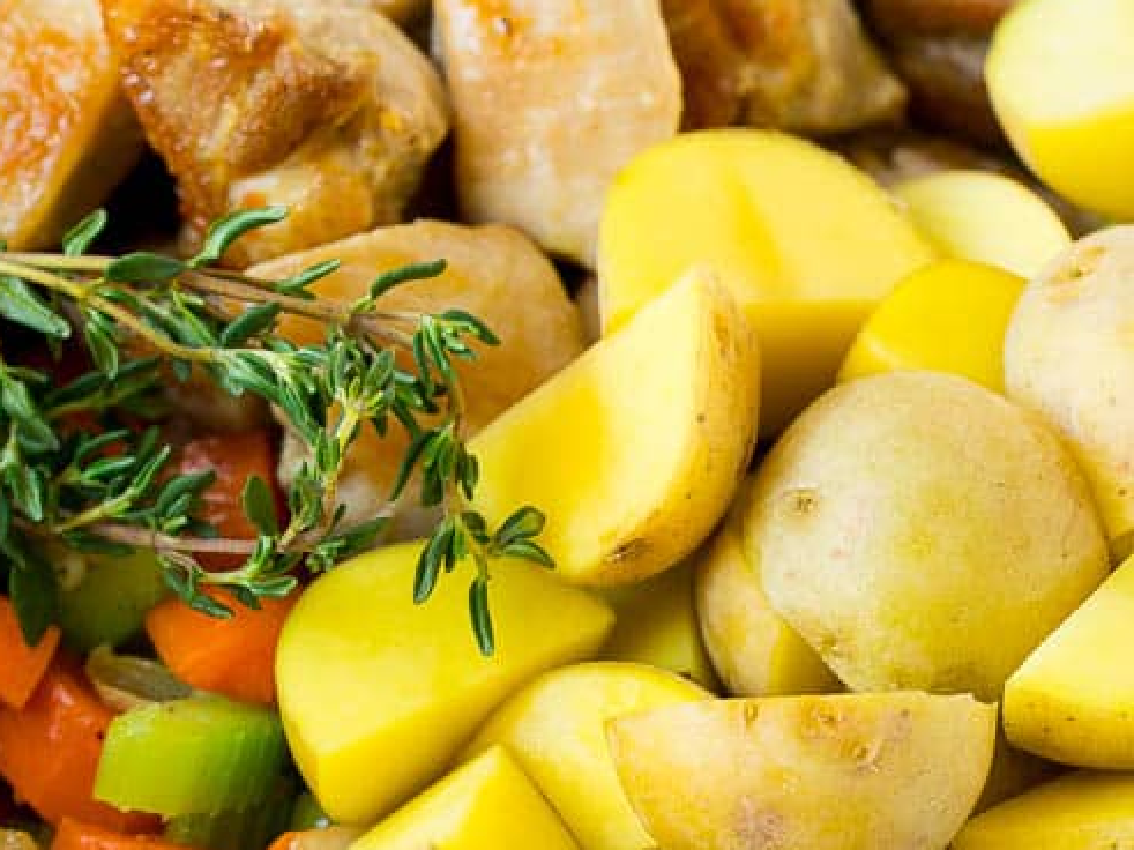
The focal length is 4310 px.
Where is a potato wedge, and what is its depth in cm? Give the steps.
Pixel: (807, 788)
Edge pixels: (624, 788), (982, 784)
Apparent span = √((982 - 624)² + (788 - 784)²) = 358 px
Physical span ≈ 4.0 cm
Depth = focal length × physical span / apparent span = 4310 × 4.0 / 358 = 48.2 cm
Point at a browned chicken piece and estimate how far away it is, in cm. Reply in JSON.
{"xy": [8, 84], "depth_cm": 56.4}
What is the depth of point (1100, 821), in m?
0.496
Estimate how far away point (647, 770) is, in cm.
49.1
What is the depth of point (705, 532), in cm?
51.7
